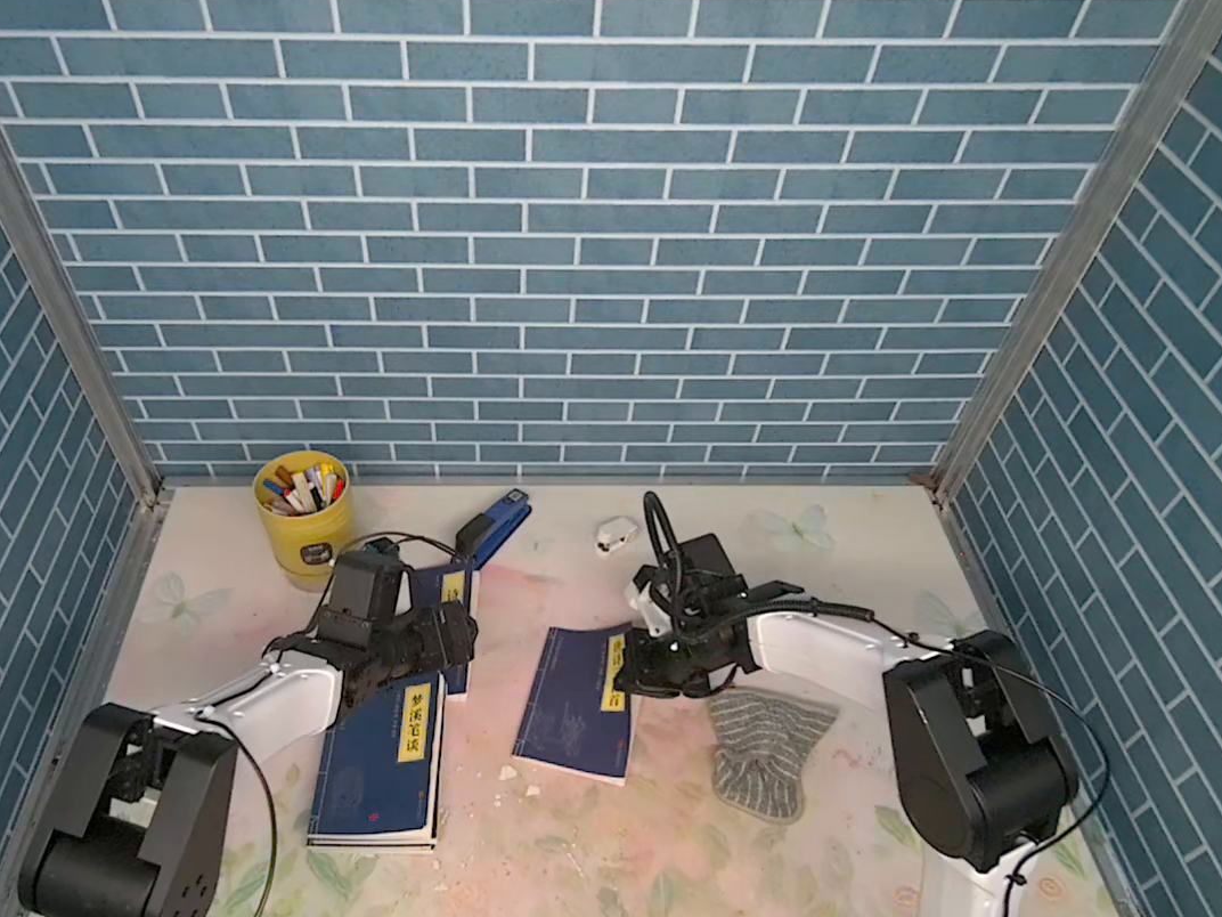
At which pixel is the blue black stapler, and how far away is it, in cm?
(482, 535), 112.2 cm
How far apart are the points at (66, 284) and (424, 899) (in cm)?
82.4
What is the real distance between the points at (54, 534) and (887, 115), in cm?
106.2
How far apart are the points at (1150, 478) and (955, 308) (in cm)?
31.0
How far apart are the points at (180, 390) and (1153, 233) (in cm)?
116.2
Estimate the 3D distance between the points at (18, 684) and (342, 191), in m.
0.668
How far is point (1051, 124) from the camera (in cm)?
88.4
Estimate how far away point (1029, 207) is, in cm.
95.5
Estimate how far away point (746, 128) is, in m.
0.876
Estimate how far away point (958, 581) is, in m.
1.139
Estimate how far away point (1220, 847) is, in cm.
79.5
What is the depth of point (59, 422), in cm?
106.1
